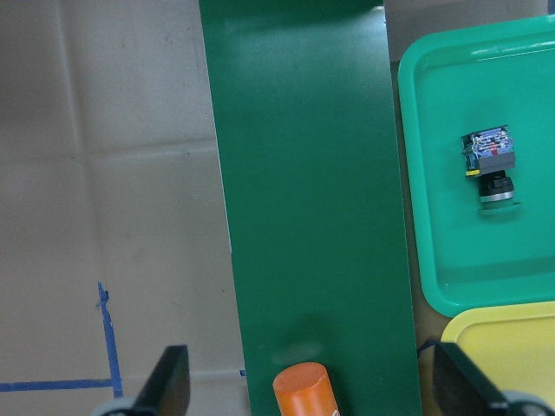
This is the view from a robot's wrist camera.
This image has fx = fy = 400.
- axial distance tip to the orange cylinder: 149 mm.
- the orange cylinder up/down offset (gripper frame): 100 mm down.
